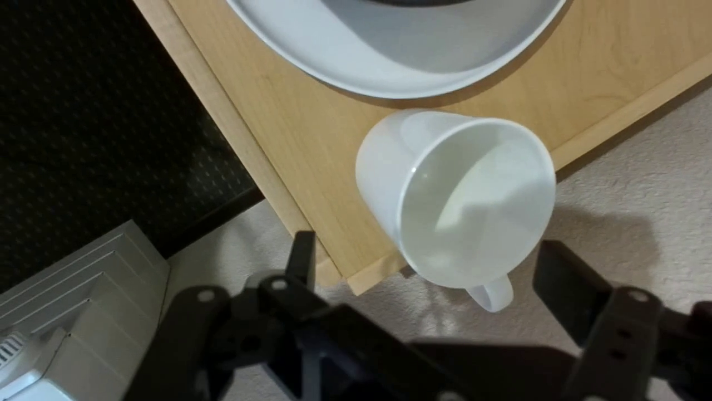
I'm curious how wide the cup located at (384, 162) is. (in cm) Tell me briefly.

The estimated width of the cup located at (384, 162) is 9 cm.

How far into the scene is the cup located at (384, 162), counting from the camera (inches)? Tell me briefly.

Relative to the camera, the cup located at (384, 162) sits at a depth of 9 in.

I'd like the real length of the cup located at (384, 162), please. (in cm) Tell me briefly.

Physically, the cup located at (384, 162) is about 12 cm in length.

